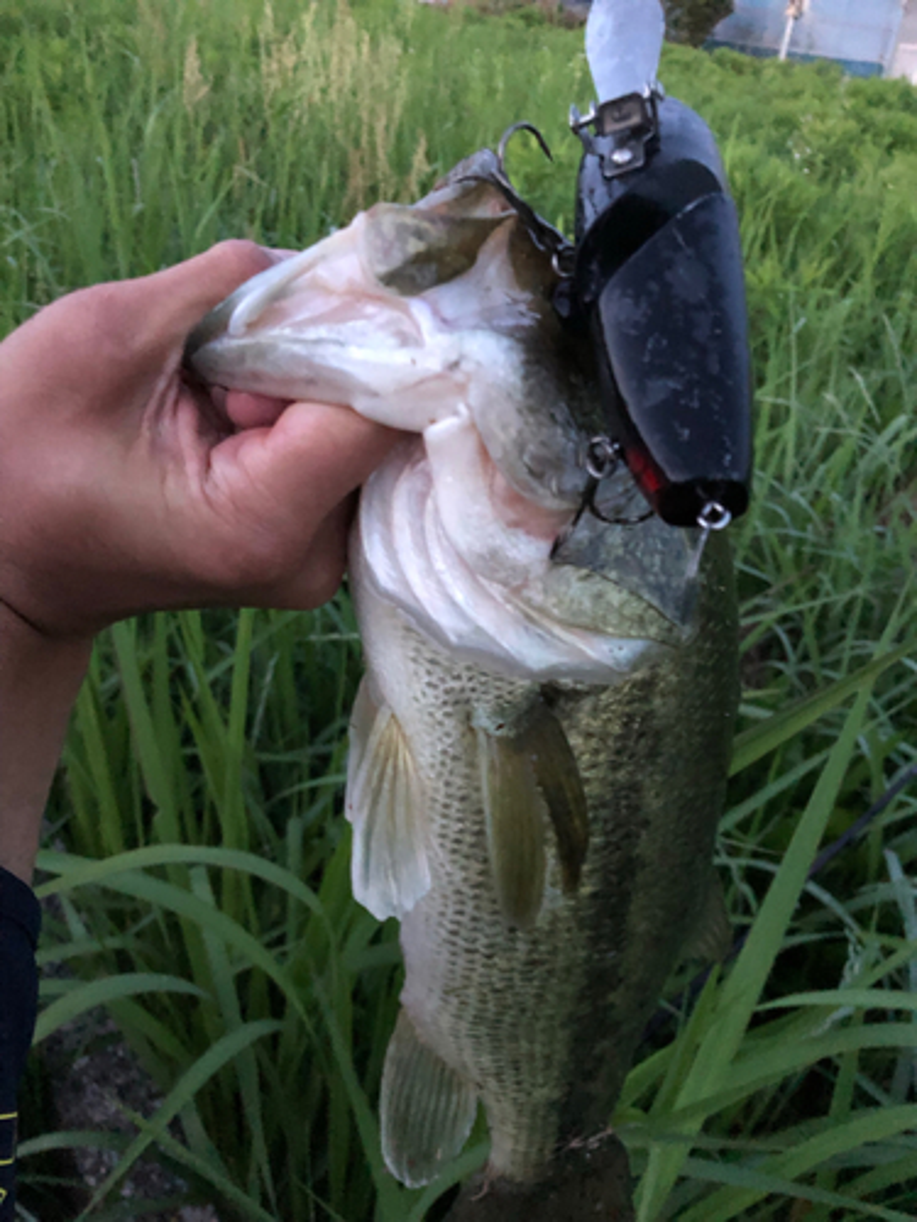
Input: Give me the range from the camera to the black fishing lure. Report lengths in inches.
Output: Around 12.2 in.
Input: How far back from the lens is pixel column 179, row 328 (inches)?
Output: I'd estimate 15.6 in.
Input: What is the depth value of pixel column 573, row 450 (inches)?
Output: I'd estimate 14.5 in.
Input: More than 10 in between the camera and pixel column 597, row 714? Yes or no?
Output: Yes.
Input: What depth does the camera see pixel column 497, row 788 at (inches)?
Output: The depth is 16.5 in.
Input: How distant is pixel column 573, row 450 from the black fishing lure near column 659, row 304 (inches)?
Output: Close to 2.6 in.
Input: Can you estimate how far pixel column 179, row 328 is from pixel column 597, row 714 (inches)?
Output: Looks like 7.0 in.
